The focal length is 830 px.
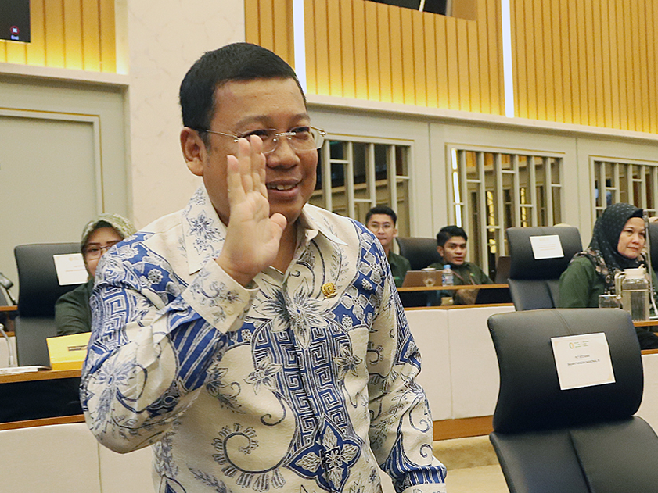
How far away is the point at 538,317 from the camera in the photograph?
2.03m

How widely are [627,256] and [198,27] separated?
10.3 feet

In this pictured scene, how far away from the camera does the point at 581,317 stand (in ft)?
6.90

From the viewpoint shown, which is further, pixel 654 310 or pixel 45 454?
pixel 654 310

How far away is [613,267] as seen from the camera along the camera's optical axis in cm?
443

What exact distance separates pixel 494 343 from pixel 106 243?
194 centimetres

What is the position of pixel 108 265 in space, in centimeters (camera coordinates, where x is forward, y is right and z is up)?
(99, -26, -2)

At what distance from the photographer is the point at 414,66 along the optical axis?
7056mm

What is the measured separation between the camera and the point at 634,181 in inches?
350

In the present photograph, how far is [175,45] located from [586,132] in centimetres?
446

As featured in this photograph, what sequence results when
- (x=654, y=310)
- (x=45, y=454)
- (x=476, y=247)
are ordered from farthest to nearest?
1. (x=476, y=247)
2. (x=654, y=310)
3. (x=45, y=454)

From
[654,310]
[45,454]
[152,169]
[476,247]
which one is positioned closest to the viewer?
[45,454]

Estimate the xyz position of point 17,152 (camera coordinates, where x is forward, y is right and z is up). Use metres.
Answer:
(5.17, -1.96, 0.59)

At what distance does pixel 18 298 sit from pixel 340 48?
3866 mm

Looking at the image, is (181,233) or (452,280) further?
(452,280)

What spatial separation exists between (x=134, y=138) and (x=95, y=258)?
2209mm

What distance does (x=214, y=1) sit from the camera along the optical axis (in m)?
5.74

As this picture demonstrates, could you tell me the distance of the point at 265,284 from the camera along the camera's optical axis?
103cm

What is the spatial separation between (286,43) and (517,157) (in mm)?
2661

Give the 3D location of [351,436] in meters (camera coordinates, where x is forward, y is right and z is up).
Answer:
(1.03, 0.03, -0.23)

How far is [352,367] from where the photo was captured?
1.06 meters

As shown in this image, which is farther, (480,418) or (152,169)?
(152,169)

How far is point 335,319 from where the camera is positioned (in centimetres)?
104
